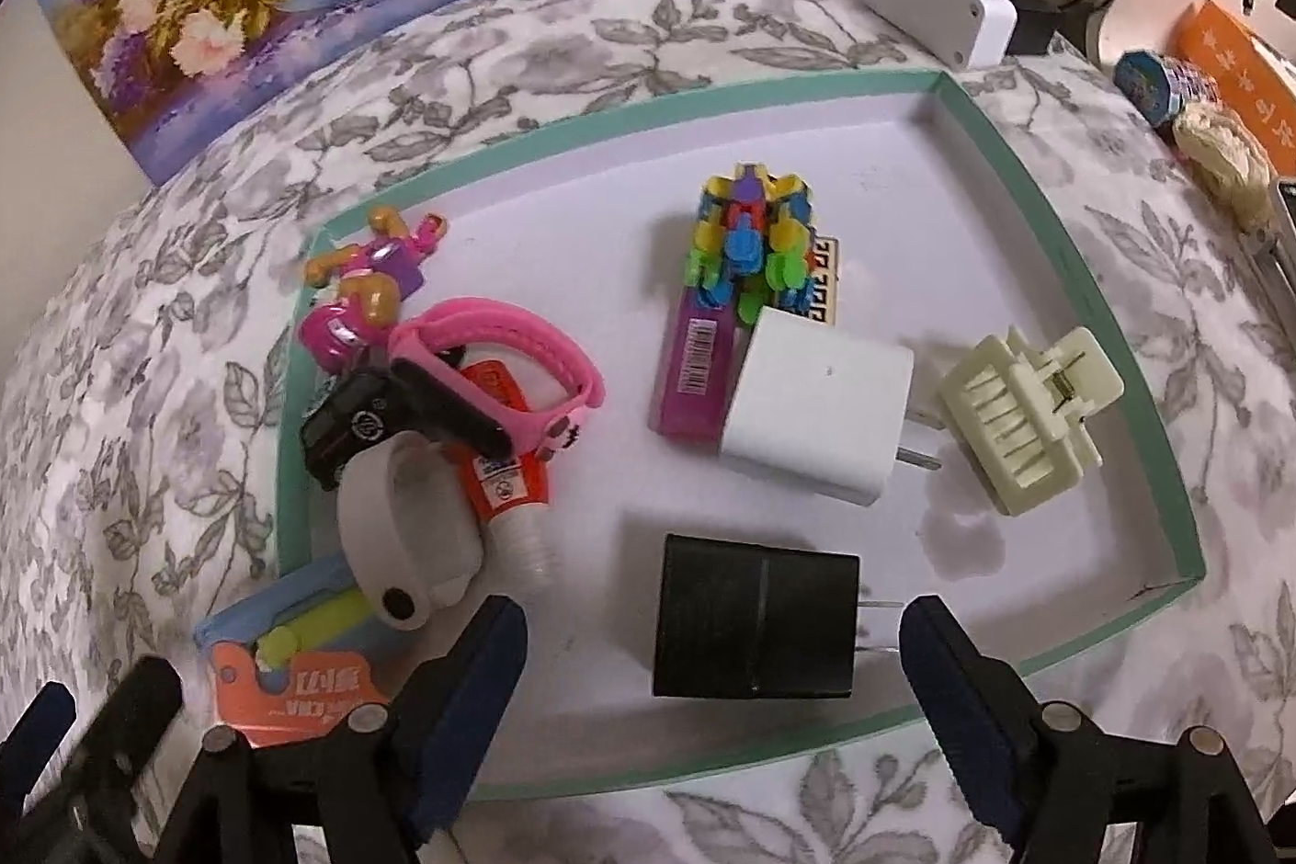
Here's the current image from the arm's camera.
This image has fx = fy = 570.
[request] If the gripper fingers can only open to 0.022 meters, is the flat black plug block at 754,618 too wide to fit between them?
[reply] yes
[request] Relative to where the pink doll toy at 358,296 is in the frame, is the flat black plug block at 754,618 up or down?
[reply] down
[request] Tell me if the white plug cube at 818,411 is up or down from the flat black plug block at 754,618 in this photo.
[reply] up
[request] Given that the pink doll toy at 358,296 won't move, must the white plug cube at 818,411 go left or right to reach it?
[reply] left
